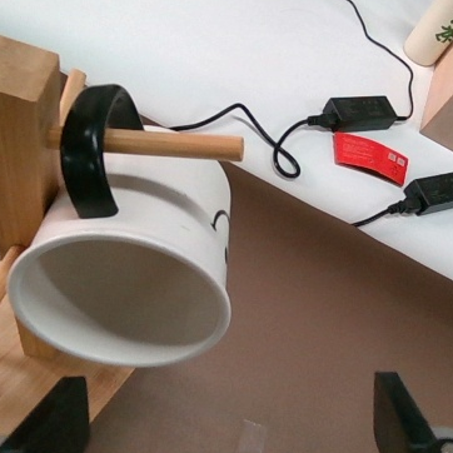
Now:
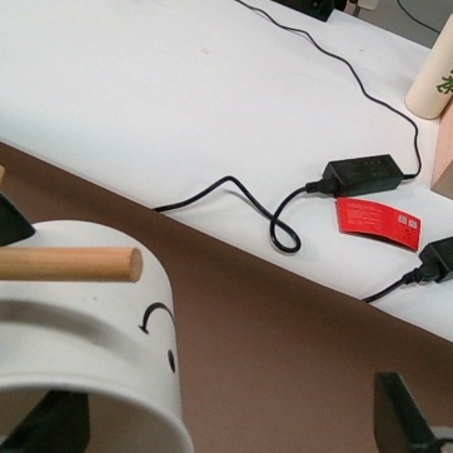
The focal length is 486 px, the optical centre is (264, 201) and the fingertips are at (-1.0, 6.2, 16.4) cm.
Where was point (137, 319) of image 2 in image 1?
[211, 217]
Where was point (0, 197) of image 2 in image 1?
[130, 97]
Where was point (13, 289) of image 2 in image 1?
[134, 167]
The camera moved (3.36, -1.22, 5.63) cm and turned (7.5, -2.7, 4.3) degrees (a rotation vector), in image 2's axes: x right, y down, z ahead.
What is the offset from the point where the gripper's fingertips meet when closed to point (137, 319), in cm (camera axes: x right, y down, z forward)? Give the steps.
Match in image 1: (211, 217)
Lens distortion: small
With the camera's turn undone = (211, 217) rotated by (-7.5, 2.7, -4.3) degrees = (237, 284)
Parallax in x = 237 − 137 = 100 px
Pixels from centre = 237 − 264 = -27 px
Depth = (focal length × move right − pixels from centre × move ahead) / parallax = (486 × 3.36 − (-27) × 5.63) / 100 = (1632.96 − (-152.01)) / 100 = 1784.97 / 100 = 17.8 cm
Right of the camera = (x − centre x) × depth / focal length = (137 − 264) × 17.8 / 486 = -4.7 cm
Down from the camera = (y − centre y) × depth / focal length = (319 − 201) × 17.8 / 486 = 4.3 cm
Offset = (right, down, depth) − fingertips = (-4.7, 4.3, 17.8) − (-1.0, 6.2, 16.4) = (-3.7, -1.9, 1.4) cm
If I closed now, would that point be between the fingertips? no
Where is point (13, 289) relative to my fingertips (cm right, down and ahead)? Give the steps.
Match in image 1: (134, 167)
Lens distortion: small
With the camera's turn undone = (134, 167) rotated by (-7.5, 2.7, -4.3) degrees = (158, 240)
Parallax in x = 158 − 13 = 145 px
Pixels from centre = 158 − 264 = -106 px
Depth = (focal length × move right − pixels from centre × move ahead) / parallax = (486 × 3.36 − (-106) × 5.63) / 145 = (1632.96 − (-596.78)) / 145 = 2229.74 / 145 = 15.4 cm
Right of the camera = (x − centre x) × depth / focal length = (13 − 264) × 15.4 / 486 = -8.0 cm
Down from the camera = (y − centre y) × depth / focal length = (289 − 201) × 15.4 / 486 = 2.8 cm
Offset = (right, down, depth) − fingertips = (-8.0, 2.8, 15.4) − (-1.0, 6.2, 16.4) = (-7.0, -3.4, -1.0) cm
If I closed now, would that point be between the fingertips? no
